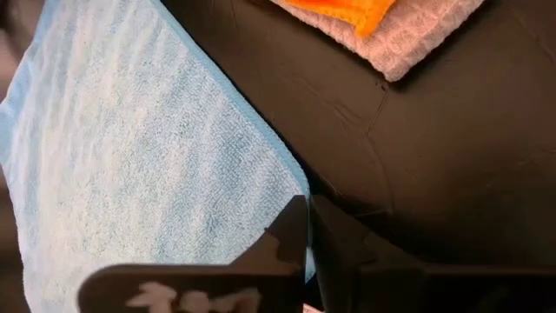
Of the pair the folded white-grey towel at column 417, row 39 and the point at column 58, row 258, the one farther out is the point at column 58, row 258.
From the look of it, the folded orange towel at column 347, row 13 is 9.7 centimeters from the camera.
The estimated depth of the point at column 102, row 44 from the camera is 23.1 centimeters.
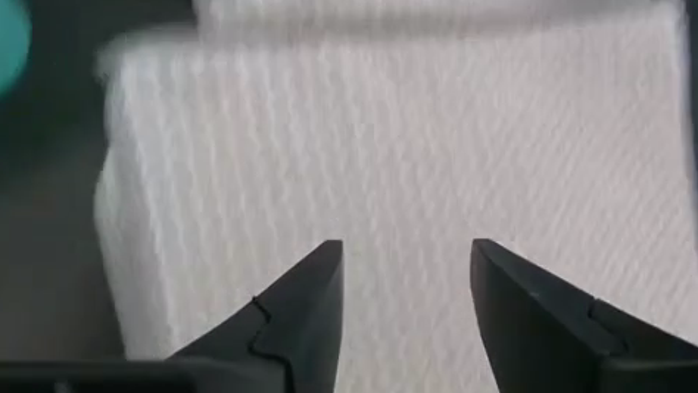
From the look of it, the white-grey towel at column 405, row 164 is 17.3 centimeters from the camera.
The estimated depth of the point at column 343, row 186 from the camera is 16.7 centimeters.
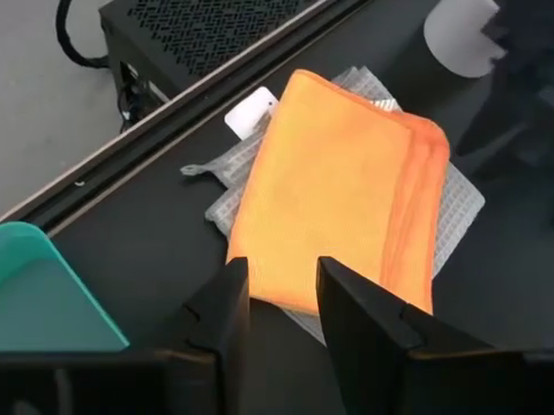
From the look of it, the folded white-grey towel at column 459, row 212 is 35.0 centimeters from the camera.
The estimated depth of the point at column 232, row 181 from the camera is 30.0 centimeters.
